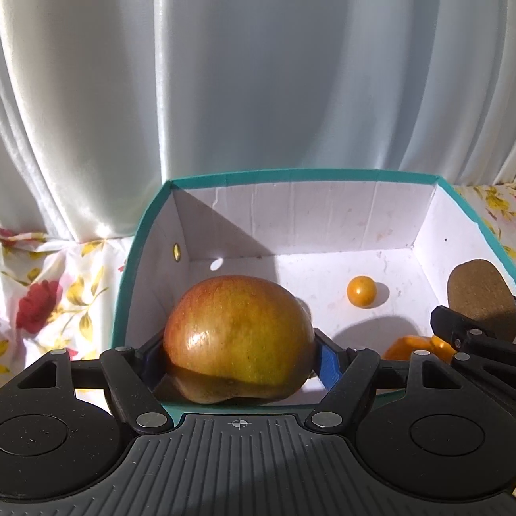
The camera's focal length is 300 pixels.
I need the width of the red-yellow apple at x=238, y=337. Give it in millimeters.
58 mm
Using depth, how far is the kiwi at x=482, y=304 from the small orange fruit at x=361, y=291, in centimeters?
14.4 cm
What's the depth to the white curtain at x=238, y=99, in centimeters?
28.4 cm
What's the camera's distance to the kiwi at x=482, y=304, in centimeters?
12.0 cm
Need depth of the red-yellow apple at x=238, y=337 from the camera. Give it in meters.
0.098 m
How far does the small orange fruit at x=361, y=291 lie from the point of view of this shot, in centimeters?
26.3 cm
